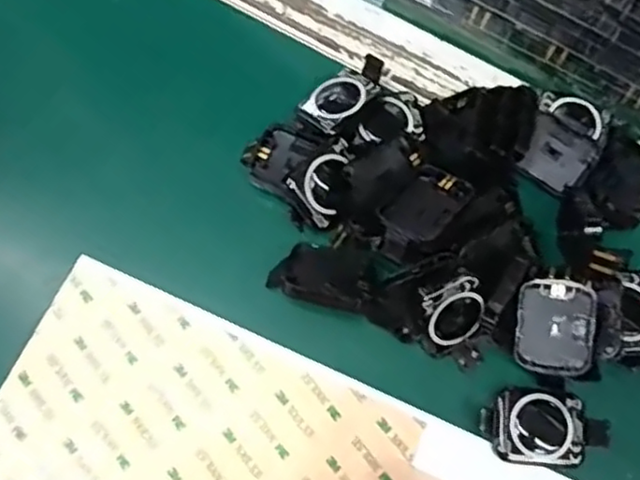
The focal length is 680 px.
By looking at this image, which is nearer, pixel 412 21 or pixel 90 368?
pixel 90 368

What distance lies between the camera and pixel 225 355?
0.315 m

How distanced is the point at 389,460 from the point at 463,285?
85mm

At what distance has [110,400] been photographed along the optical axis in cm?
30.9

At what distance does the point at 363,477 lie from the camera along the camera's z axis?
300mm

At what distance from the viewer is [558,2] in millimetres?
329

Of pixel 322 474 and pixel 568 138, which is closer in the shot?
pixel 322 474

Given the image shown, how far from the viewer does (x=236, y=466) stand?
0.300 m

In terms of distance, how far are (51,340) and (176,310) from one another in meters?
0.058

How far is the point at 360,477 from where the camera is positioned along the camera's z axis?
30.0cm

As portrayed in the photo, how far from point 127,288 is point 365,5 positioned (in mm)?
198

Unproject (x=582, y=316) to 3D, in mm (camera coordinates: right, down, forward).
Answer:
(118, 35, 302)

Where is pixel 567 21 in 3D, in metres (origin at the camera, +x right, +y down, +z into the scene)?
(0.123, -0.109, 0.334)

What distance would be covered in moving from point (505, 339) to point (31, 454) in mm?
217

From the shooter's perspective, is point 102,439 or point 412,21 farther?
point 412,21

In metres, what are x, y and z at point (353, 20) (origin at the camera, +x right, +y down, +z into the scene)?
(0.018, -0.120, 0.371)

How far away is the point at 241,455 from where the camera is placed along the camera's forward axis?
11.85 inches

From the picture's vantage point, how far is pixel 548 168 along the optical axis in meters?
0.340

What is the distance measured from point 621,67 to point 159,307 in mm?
258

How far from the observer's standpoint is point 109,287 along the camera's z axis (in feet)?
1.066

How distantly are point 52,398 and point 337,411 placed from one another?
0.421ft
